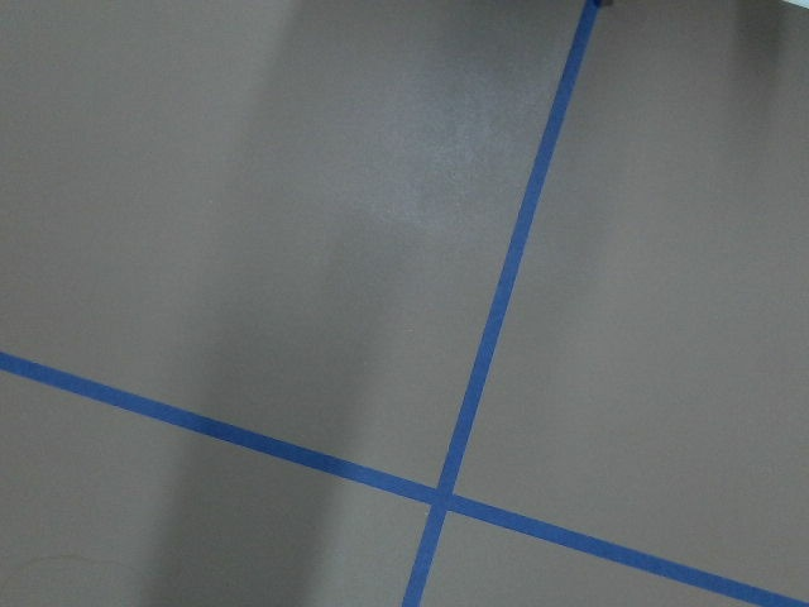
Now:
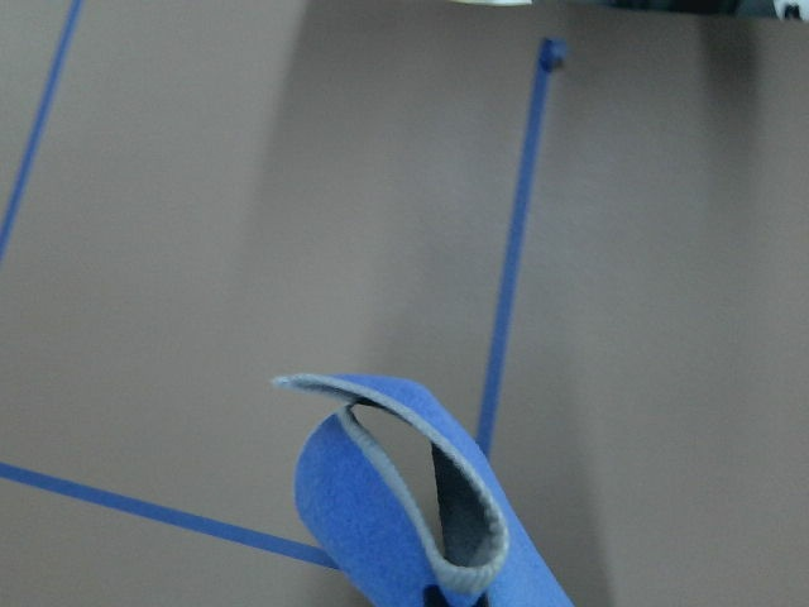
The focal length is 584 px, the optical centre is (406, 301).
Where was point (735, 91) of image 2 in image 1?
[758, 61]
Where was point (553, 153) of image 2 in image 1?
[591, 85]
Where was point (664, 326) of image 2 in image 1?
[669, 272]
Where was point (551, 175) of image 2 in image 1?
[587, 107]
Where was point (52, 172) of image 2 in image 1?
out of view
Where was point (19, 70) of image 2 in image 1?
out of view
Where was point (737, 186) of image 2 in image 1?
[747, 151]
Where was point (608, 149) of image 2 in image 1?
[642, 92]
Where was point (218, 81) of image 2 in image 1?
out of view
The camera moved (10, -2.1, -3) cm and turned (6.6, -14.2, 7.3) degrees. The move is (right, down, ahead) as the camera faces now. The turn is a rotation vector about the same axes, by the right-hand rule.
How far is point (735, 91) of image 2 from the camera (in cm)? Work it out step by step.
In image 1: (758, 61)
Lens distortion: small
With the camera's turn undone = (758, 61) rotated by (-6.6, 14.2, -7.3) degrees = (931, 39)
Parallax in x = 931 - 735 = 196 px
Pixels from centre = 931 - 406 = 525 px
Depth = (focal length * move right - pixels from centre * move ahead) / parallax = (584 * 10 - 525 * (-3)) / 196 = (5840 - (-1575)) / 196 = 7415 / 196 = 37.8 cm
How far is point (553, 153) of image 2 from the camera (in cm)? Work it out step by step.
In image 1: (591, 85)
Lens distortion: small
With the camera's turn undone = (591, 85) rotated by (-6.6, 14.2, -7.3) degrees = (727, 107)
Parallax in x = 727 - 553 = 174 px
Pixels from centre = 727 - 406 = 321 px
Depth = (focal length * move right - pixels from centre * move ahead) / parallax = (584 * 10 - 321 * (-3)) / 174 = (5840 - (-963)) / 174 = 6803 / 174 = 39.1 cm
